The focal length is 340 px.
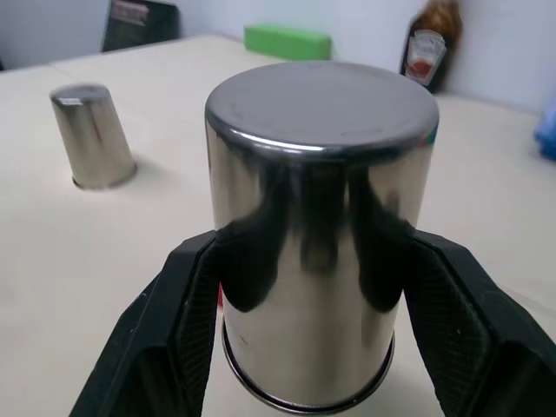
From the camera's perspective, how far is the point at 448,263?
0.071 meters

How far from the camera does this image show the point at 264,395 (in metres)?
0.096

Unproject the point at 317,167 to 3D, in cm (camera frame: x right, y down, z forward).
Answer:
(0.8, -0.7, 6.2)

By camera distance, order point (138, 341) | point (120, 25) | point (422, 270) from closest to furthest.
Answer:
1. point (138, 341)
2. point (422, 270)
3. point (120, 25)

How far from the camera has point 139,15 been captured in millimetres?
861

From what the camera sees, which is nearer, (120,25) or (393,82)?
(393,82)

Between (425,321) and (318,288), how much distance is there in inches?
1.10

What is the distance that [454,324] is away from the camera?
0.217 feet

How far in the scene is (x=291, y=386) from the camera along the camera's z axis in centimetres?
9.0

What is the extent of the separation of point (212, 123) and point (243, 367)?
6.9 cm

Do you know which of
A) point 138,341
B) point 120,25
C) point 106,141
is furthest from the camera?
point 120,25

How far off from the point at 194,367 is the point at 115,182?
0.287 meters

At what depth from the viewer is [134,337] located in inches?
2.31

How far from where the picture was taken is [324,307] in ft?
0.254

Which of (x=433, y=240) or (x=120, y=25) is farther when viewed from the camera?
(x=120, y=25)

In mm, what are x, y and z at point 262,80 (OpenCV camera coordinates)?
(-3, -34, 90)

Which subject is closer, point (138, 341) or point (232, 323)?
point (138, 341)

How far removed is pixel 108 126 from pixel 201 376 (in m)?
0.276

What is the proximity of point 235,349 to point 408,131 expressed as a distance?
7.5 cm

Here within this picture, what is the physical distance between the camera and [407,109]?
74mm

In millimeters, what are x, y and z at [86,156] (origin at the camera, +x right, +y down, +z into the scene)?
(-162, -45, 294)

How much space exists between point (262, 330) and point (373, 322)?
28 mm

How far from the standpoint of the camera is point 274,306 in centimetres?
8.0
